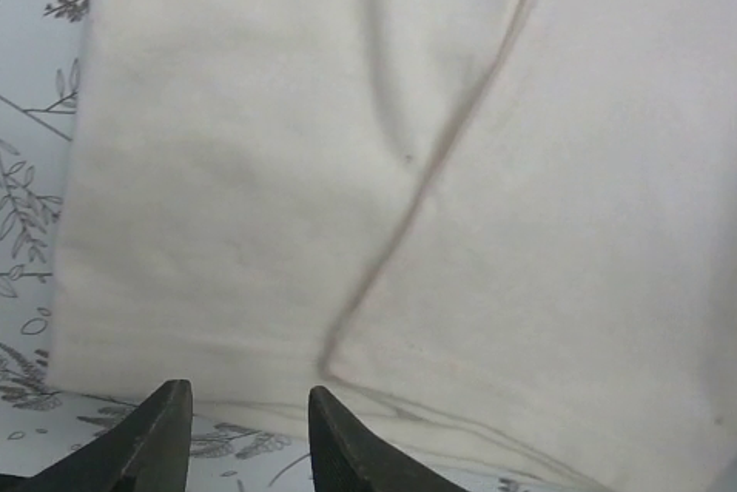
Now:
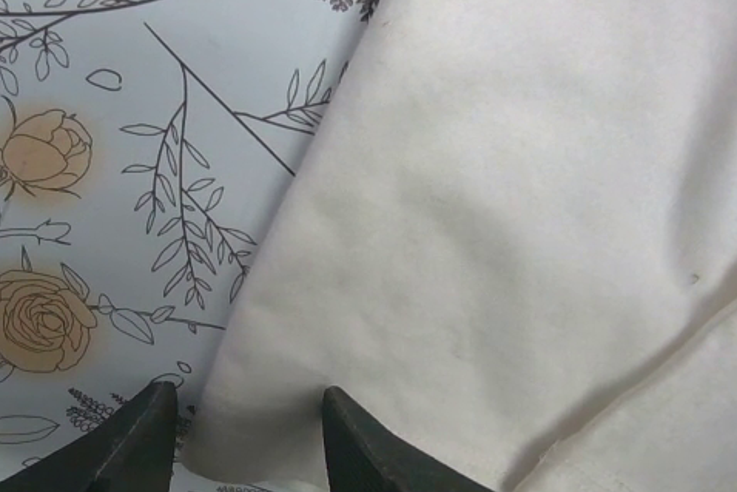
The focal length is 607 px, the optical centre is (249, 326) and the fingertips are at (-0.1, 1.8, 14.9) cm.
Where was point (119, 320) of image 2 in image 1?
out of view
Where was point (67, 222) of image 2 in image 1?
out of view
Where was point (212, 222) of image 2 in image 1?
[32, 194]
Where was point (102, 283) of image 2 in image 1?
out of view
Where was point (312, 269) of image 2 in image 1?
[103, 213]
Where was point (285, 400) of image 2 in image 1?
[120, 322]
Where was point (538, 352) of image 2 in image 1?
[306, 246]
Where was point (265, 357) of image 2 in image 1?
[93, 288]
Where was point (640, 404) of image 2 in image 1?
[395, 270]
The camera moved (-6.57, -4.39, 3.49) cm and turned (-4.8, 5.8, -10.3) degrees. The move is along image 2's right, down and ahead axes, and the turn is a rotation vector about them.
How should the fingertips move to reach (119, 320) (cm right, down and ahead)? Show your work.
In image 1: out of view, so can't triangulate
Estimated depth: about 14.3 cm
Right of the camera = (x - centre x) * depth / focal length = (119 - 249) * 14.3 / 607 = -3.1 cm
Down from the camera = (y - centre y) * depth / focal length = (320 - 326) * 14.3 / 607 = -0.1 cm
Offset = (right, down, depth) - fingertips = (-3.1, -0.1, 14.3) - (-0.1, 1.8, 14.9) = (-3.0, -1.9, -0.6) cm
Between the fingers? maybe
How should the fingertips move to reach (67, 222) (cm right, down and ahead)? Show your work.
In image 1: out of view, so can't triangulate
Estimated depth: about 13.3 cm
Right of the camera = (x - centre x) * depth / focal length = (67 - 249) * 13.3 / 607 = -4.0 cm
Down from the camera = (y - centre y) * depth / focal length = (222 - 326) * 13.3 / 607 = -2.3 cm
Offset = (right, down, depth) - fingertips = (-4.0, -2.3, 13.3) - (-0.1, 1.8, 14.9) = (-3.9, -4.1, -1.6) cm
Between the fingers? no
